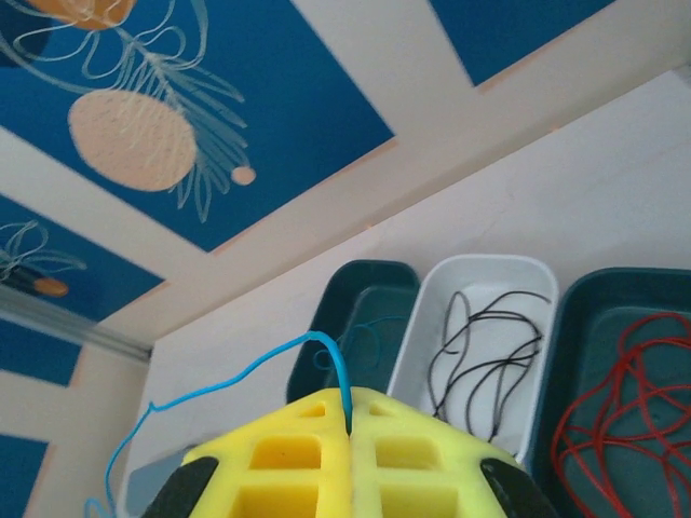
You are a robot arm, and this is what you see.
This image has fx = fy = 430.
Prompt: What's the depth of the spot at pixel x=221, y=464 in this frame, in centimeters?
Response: 6.2 cm

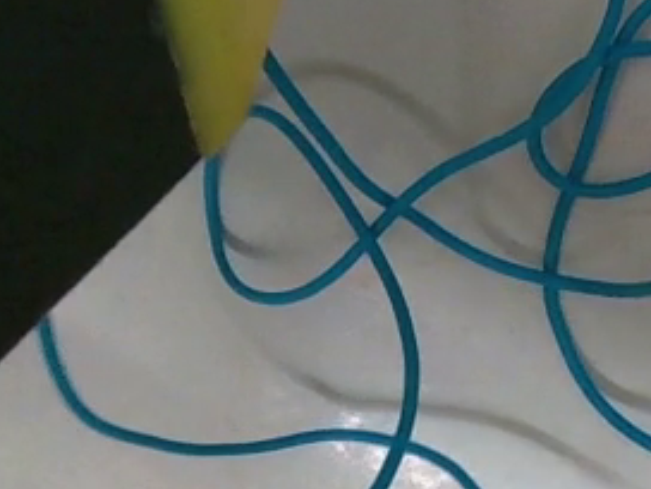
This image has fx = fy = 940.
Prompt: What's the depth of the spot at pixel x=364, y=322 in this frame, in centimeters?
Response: 13.8 cm

